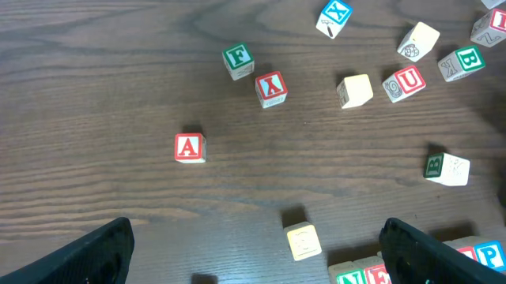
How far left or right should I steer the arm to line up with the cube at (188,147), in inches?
That's 2.9 in to the left.
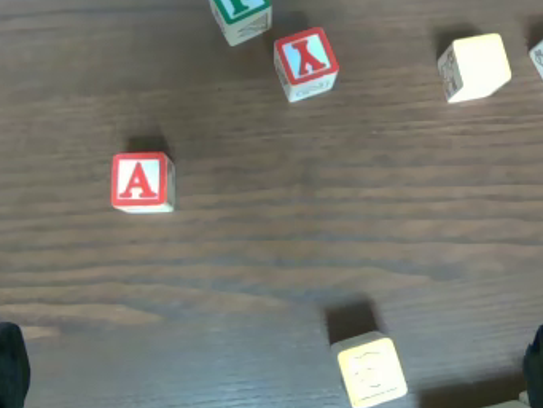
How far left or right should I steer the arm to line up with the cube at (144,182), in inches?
That's 2.8 in to the left.
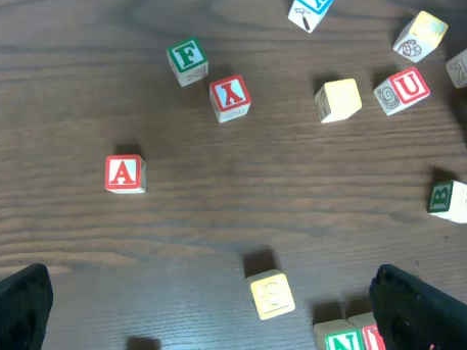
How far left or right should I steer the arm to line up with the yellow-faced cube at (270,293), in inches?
That's 2.0 in to the right.
